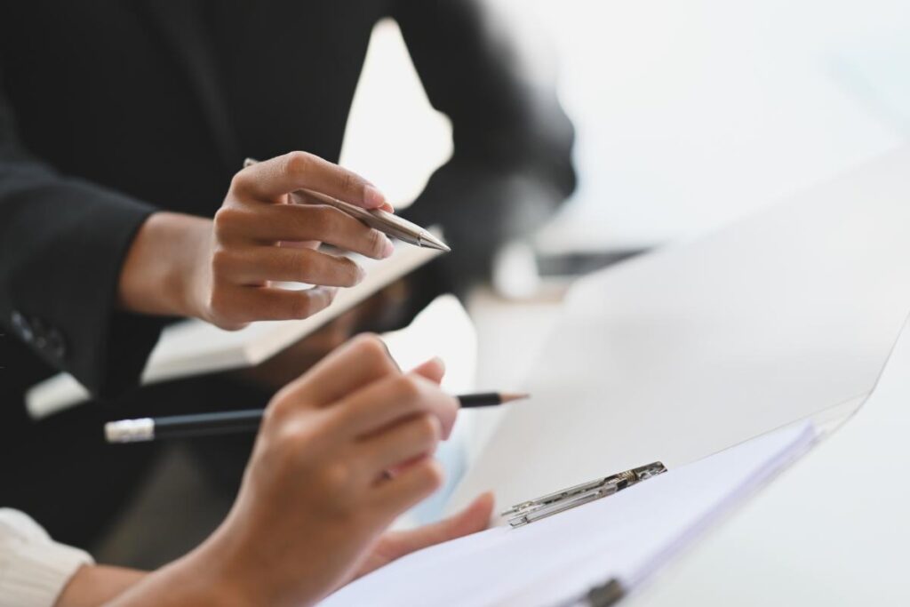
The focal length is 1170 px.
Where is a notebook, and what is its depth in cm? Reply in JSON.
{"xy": [240, 344], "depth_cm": 53.6}
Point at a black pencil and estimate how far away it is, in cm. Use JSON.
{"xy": [239, 421], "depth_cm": 53.1}
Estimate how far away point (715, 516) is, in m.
0.324
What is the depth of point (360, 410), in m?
0.366
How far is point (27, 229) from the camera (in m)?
0.531
